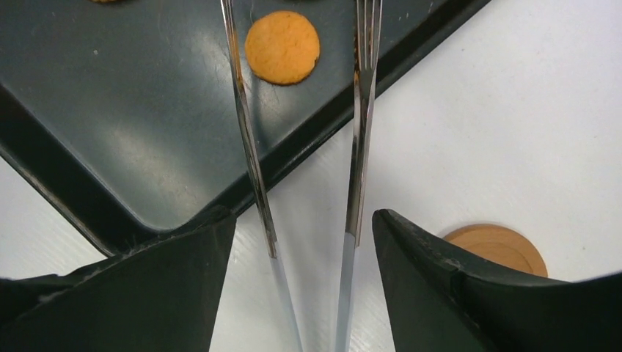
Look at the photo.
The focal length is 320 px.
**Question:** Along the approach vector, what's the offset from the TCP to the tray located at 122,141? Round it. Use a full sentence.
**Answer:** The along-axis distance from the fingertips to the tray located at 122,141 works out to 2 inches.

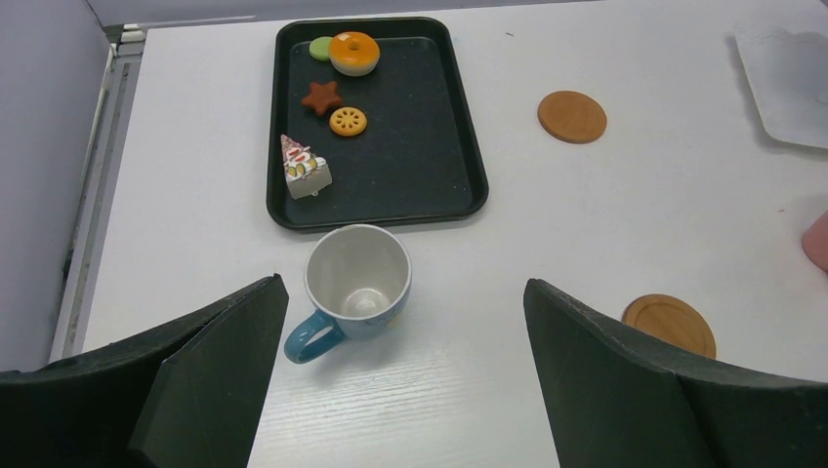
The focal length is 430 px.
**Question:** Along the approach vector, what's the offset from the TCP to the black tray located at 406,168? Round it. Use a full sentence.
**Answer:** The along-axis distance from the fingertips to the black tray located at 406,168 works out to 12 inches.

